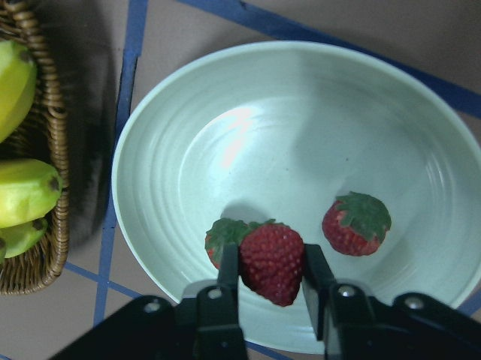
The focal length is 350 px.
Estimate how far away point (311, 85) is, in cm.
15.5
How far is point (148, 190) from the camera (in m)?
0.206
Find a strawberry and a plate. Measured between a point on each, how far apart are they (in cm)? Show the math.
Strawberry: at (356, 223), depth ≈ 16.6 cm
Plate: at (263, 130), depth ≈ 17.9 cm
Offset across the image ≈ 6.3 cm
Depth offset = 17.9 - 16.6 = 1.3 cm
Total distance = sqrt(offset across the image^2 + depth offset^2) = sqrt(6.3^2 + 1.3^2) = 6.4 cm
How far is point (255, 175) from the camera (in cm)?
19.5
